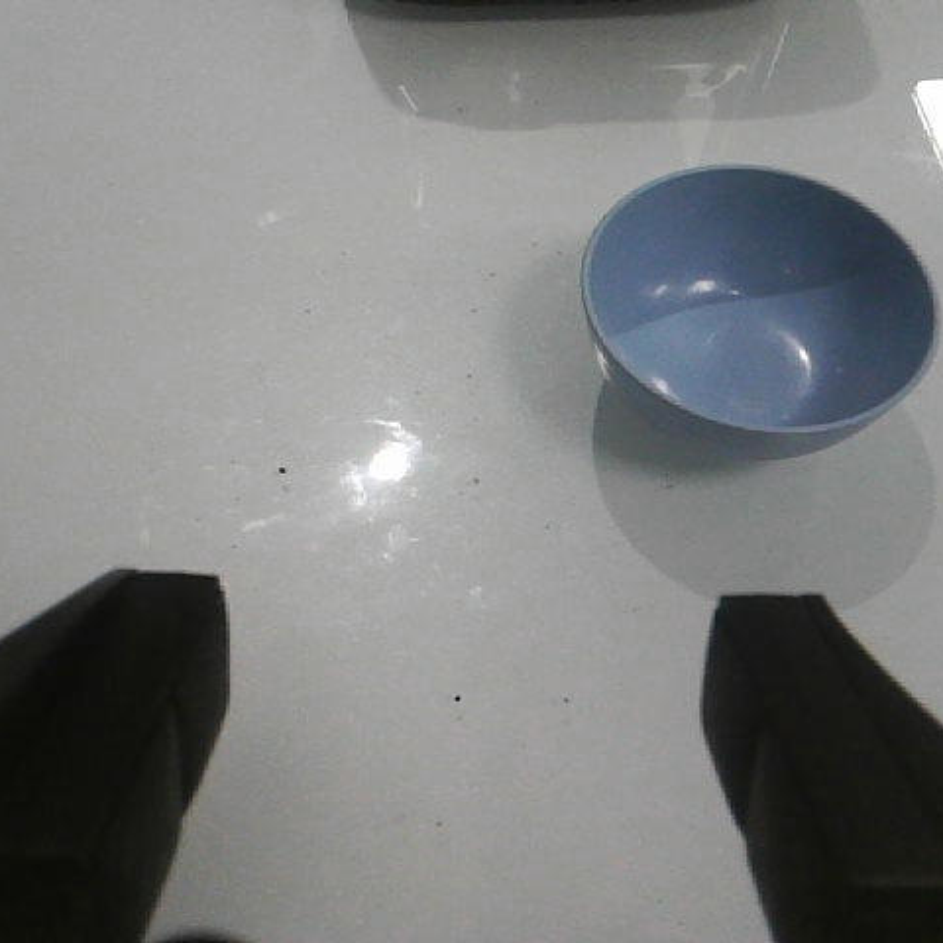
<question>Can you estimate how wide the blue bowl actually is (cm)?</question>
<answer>13 centimetres.</answer>
